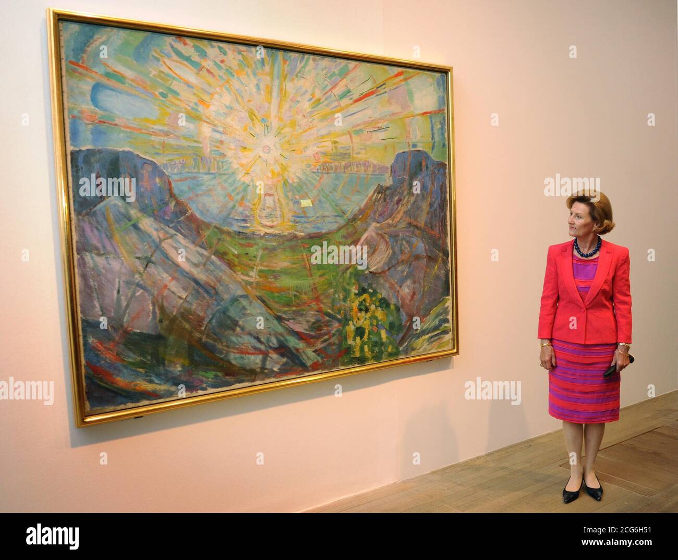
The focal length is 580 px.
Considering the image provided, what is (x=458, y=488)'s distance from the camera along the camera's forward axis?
3.45 metres

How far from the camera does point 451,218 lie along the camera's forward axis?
144 inches

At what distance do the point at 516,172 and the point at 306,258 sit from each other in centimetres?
184

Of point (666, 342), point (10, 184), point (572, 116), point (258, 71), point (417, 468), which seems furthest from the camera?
point (666, 342)

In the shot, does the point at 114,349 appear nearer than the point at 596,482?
Yes

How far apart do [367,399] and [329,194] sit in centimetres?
124

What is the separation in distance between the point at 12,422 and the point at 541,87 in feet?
12.9

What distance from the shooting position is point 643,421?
4609 mm

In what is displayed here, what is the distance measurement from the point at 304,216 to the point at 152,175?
82 centimetres

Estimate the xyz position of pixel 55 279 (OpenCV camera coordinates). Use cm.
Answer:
(-126, 0, 255)

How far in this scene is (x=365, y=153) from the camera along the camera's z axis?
3299 millimetres

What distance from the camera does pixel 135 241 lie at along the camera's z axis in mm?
2658

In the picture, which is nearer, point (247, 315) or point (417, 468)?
point (247, 315)

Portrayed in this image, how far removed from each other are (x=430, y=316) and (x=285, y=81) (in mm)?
1650

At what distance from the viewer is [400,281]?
348 cm

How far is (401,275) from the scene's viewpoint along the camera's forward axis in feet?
11.4

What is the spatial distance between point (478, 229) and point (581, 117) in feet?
4.79

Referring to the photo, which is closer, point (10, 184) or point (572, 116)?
point (10, 184)

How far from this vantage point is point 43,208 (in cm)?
252

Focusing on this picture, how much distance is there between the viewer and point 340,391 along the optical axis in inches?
131

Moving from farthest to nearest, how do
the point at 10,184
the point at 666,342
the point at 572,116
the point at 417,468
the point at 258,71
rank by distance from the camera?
the point at 666,342 > the point at 572,116 > the point at 417,468 > the point at 258,71 > the point at 10,184

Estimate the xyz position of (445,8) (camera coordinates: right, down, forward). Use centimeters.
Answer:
(68, -174, 368)
